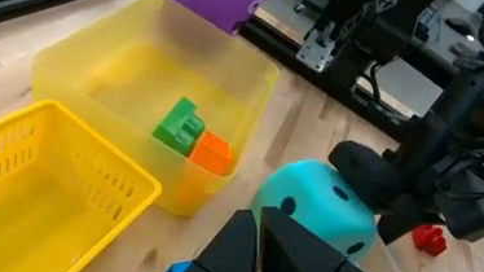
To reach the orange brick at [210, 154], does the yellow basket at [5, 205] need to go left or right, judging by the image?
right
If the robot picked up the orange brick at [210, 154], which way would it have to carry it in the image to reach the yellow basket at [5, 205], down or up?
down
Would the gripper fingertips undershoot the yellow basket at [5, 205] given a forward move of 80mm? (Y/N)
Y
